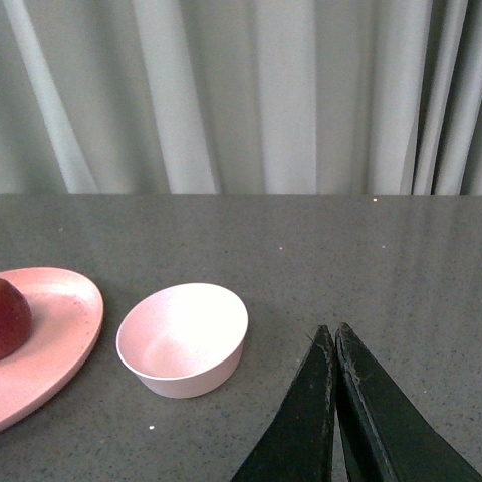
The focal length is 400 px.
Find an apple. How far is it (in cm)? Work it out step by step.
Pixel: (5, 311)
Edges: (6, 281), (6, 355)
Size in the image = 355 - 281 = 74 px
Physical size ≈ 7.2 cm
Depth = focal length · physical size / size in the image = 400 · 7.2 / 74 = 38.9 cm
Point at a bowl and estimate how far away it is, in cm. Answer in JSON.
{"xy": [179, 340], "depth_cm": 40.9}
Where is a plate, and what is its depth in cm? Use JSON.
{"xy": [65, 301], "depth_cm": 45.7}
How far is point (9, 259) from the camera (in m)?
0.54
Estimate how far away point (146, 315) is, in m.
0.40
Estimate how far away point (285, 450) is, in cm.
6.2
